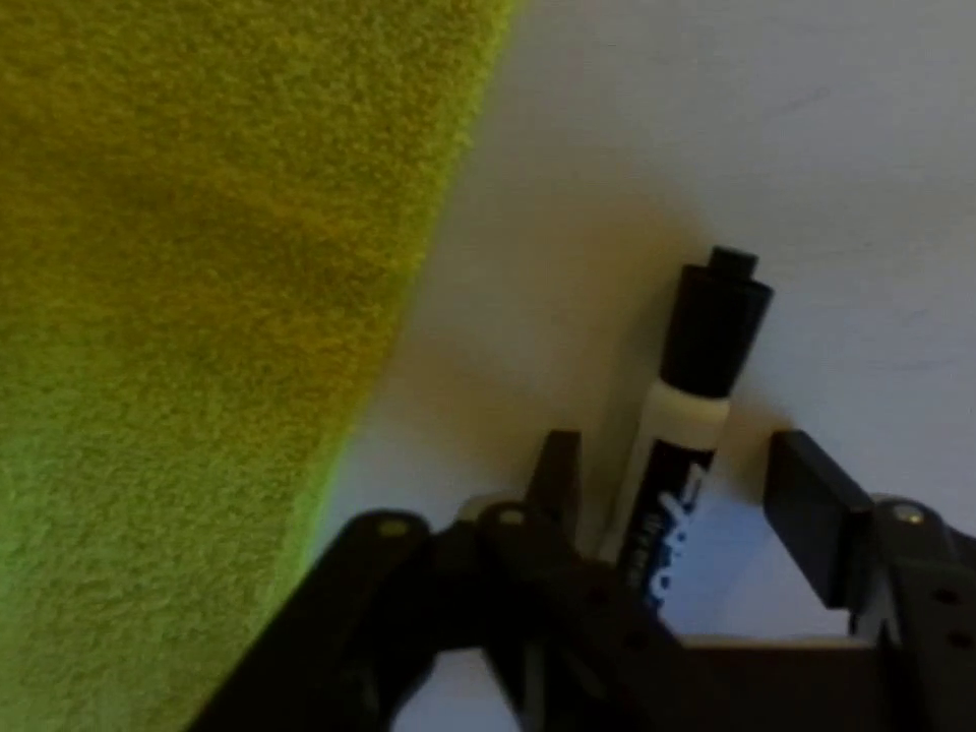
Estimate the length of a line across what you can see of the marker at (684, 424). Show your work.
Real span ≈ 1.7 cm
Opposite edges: (642, 410), (719, 437)
Span in the image = √((719 − 642)² + (437 − 410)²) = 82 px
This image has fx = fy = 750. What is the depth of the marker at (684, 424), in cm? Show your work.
Depth = focal length × real span / span in the image = 750 × 1.7 / 82 = 15.5 cm
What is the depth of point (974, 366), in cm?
16.4
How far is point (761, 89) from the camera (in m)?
0.143
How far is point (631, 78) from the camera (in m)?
0.141
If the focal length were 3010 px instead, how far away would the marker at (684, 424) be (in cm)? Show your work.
Depth = focal length × real span / span in the image = 3010 × 1.7 / 82 = 62.4 cm
